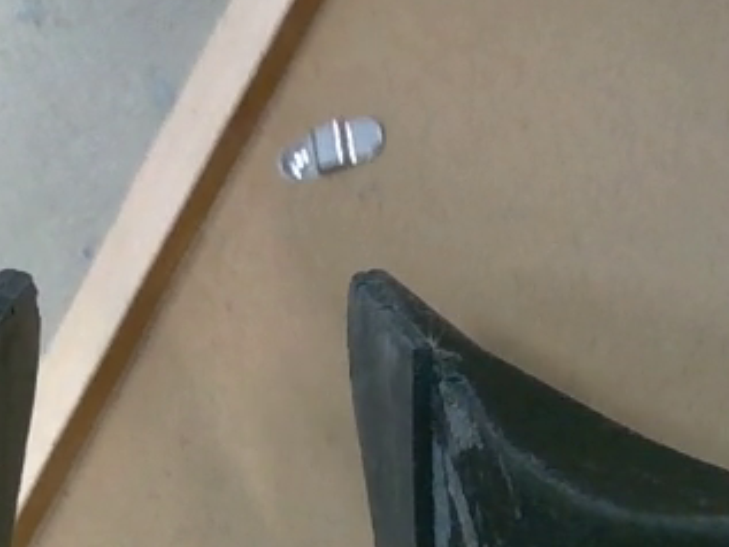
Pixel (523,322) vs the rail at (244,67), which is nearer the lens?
Pixel (523,322).
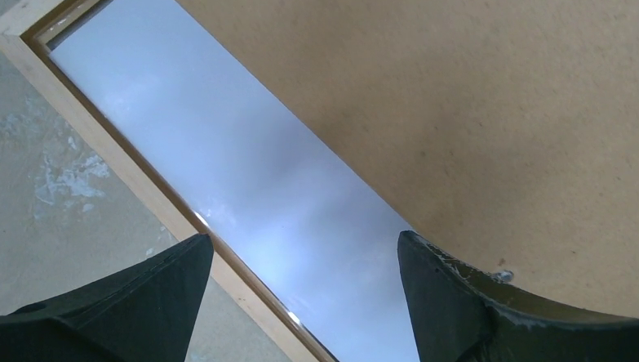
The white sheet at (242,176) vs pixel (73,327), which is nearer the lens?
Pixel (73,327).
